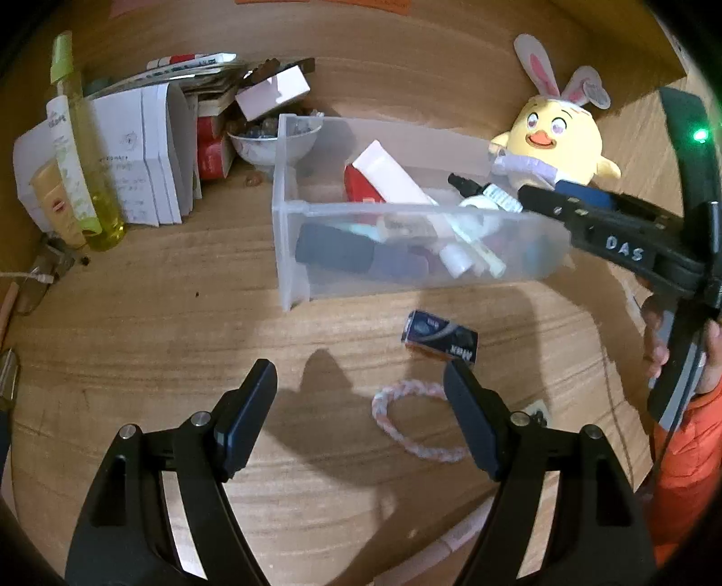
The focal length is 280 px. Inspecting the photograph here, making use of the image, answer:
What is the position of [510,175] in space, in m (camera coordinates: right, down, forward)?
(0.187, -0.145, 0.288)

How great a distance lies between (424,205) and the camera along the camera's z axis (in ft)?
0.45

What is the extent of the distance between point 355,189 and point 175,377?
8.06 inches

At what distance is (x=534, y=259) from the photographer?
20.4 centimetres

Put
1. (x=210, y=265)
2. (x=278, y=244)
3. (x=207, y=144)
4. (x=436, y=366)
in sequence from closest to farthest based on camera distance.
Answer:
1. (x=278, y=244)
2. (x=436, y=366)
3. (x=210, y=265)
4. (x=207, y=144)

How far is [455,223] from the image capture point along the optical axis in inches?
5.82

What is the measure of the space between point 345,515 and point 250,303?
0.14 m

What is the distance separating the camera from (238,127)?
23.2 cm

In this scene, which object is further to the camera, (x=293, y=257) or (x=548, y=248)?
(x=548, y=248)

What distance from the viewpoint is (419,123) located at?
0.34 m

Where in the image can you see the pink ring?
(413, 419)

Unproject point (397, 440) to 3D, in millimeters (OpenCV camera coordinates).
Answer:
(19, 78, 131)

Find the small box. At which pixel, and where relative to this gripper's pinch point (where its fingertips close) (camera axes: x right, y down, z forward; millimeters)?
[440, 338], offset (50, -5, 37)

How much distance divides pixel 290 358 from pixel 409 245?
0.308ft

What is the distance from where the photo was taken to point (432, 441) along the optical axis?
132mm

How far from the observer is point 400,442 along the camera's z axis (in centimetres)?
13.0

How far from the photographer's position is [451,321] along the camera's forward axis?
0.19 metres

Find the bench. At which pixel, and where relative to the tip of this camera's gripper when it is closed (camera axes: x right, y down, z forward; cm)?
(136, 343), offset (-14.8, -0.1, 0.6)

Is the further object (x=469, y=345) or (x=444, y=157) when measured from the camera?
(x=444, y=157)
